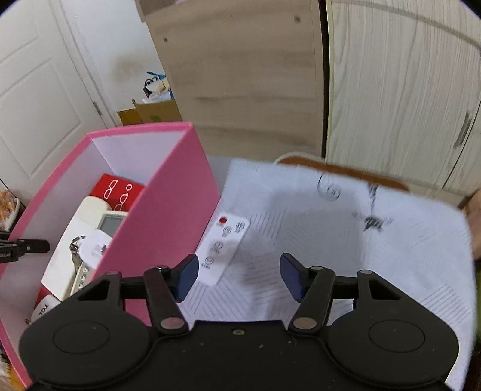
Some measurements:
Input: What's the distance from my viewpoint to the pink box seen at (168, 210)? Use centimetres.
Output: Maybe 18.8 centimetres.
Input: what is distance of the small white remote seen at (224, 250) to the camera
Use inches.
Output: Close to 9.4 inches.
